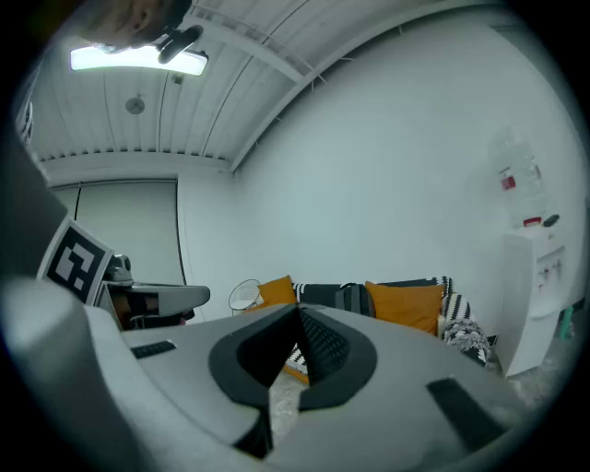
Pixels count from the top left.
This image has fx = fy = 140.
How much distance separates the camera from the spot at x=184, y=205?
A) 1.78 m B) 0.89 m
A
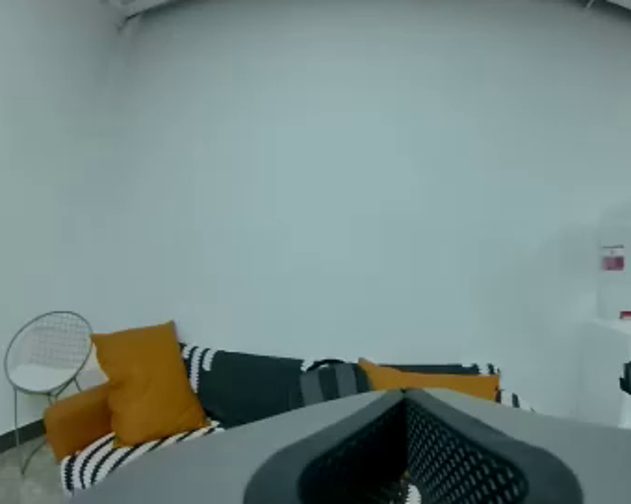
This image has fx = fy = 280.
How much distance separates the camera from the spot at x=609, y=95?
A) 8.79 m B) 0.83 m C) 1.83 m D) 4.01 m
B
